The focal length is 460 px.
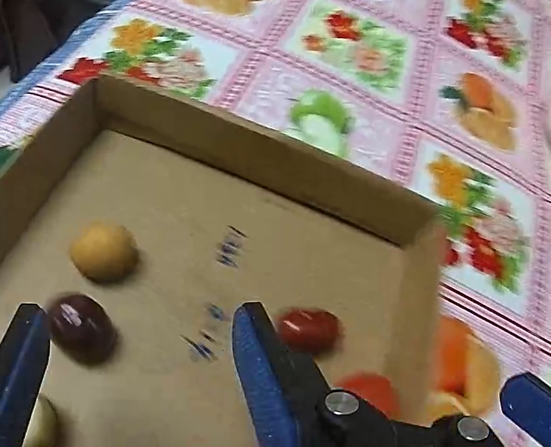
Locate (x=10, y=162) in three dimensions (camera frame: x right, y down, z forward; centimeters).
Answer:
(-11.8, -2.7, 18.3)

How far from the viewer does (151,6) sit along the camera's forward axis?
0.329 metres

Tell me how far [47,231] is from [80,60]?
14.2 centimetres

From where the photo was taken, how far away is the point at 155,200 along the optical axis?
234mm

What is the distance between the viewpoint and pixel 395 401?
18.7 centimetres

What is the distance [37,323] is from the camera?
9.8 cm

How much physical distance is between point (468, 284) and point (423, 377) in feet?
0.316

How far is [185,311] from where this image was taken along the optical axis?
20.5 centimetres

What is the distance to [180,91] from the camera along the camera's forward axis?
0.289 m

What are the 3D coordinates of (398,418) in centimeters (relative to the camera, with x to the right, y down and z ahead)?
(5.8, 8.3, 18.7)

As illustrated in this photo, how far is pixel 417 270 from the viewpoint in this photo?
23.8 cm

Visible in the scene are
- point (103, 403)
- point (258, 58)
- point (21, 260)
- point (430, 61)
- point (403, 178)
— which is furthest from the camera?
point (430, 61)

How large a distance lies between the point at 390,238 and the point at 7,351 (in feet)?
0.703

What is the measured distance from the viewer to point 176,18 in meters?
0.326

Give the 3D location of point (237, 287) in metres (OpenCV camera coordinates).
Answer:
(-0.017, 0.030, 0.219)

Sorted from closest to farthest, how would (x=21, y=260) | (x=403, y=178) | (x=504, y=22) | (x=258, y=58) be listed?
(x=21, y=260)
(x=403, y=178)
(x=258, y=58)
(x=504, y=22)

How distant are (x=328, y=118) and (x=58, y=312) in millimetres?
213

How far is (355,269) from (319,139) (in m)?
0.092

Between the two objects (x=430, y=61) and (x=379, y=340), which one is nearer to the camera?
(x=379, y=340)

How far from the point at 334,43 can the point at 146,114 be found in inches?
7.34

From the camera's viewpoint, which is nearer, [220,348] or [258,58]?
[220,348]

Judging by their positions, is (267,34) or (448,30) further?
(448,30)

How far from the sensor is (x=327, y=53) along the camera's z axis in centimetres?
34.4
